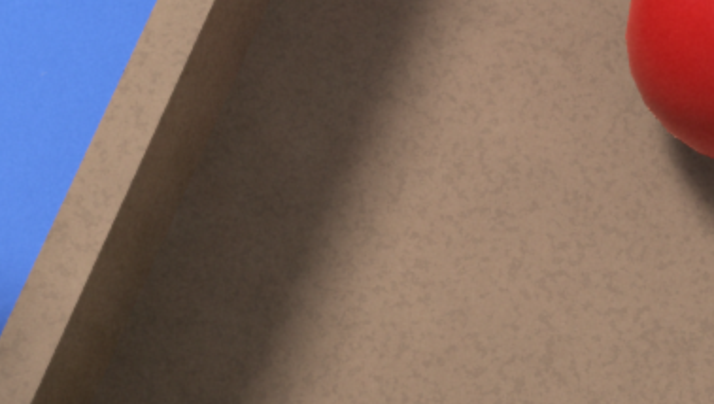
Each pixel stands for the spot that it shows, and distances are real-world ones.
[INFO] Distance (the point at (635, 346), the point at (305, 25)): 12 centimetres
[INFO] the point at (305, 25) depth: 66 centimetres
[INFO] distant one of the point at (635, 346), the point at (42, 395): The point at (635, 346)
